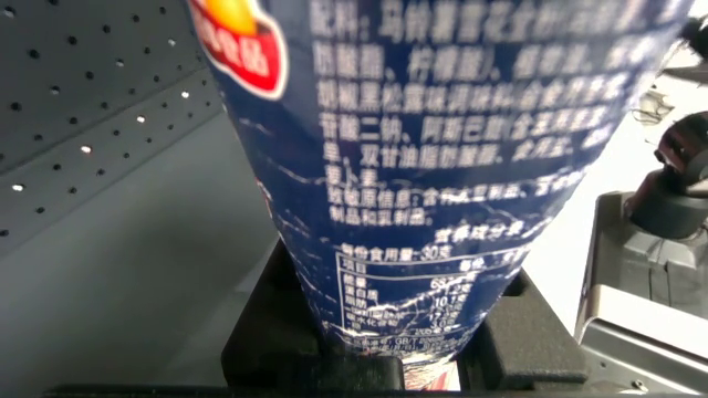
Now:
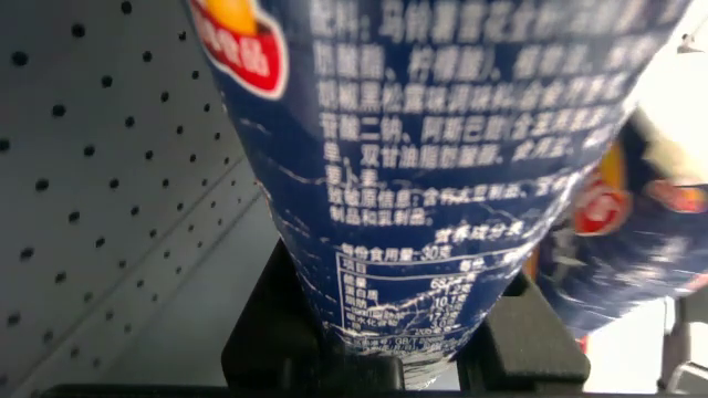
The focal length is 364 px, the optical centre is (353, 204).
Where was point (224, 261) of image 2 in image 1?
[147, 173]
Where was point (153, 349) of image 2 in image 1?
[62, 232]
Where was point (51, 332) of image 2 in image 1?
out of view
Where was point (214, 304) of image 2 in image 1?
[129, 204]
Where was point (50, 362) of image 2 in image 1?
out of view
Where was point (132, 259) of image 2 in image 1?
[49, 137]
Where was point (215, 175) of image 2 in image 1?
[143, 88]
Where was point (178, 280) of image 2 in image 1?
[99, 181]
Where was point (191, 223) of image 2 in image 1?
[116, 128]
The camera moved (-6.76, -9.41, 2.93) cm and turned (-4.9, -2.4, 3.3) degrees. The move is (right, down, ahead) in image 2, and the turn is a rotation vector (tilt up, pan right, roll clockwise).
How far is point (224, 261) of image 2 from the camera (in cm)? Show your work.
Match in image 1: (147, 173)
Lens distortion: small
Corrected for the turn = (147, 173) rotated by (4.9, 2.4, -3.3) degrees = (163, 154)
Disparity in y = 154 − 261 = -107 px
Pixels from centre = 154 − 204 = -50 px
Depth = (focal length × move down − pixels from centre × move ahead) / disparity = (364 × (-9.41) − (-50) × 2.93) / (-107) = (-3425.24 − (-146.5)) / (-107) = -3278.74 / (-107) = 30.6 cm
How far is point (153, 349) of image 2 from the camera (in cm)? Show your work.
Match in image 1: (62, 232)
Lens distortion: small
Corrected for the turn = (62, 232) rotated by (4.9, 2.4, -3.3) degrees = (89, 216)
Disparity in y = 216 − 349 = -133 px
Pixels from centre = 216 − 204 = 12 px
Depth = (focal length × move down − pixels from centre × move ahead) / disparity = (364 × (-9.41) − 12 × 2.93) / (-133) = (-3425.24 − 35.16) / (-133) = -3460.4 / (-133) = 26.0 cm
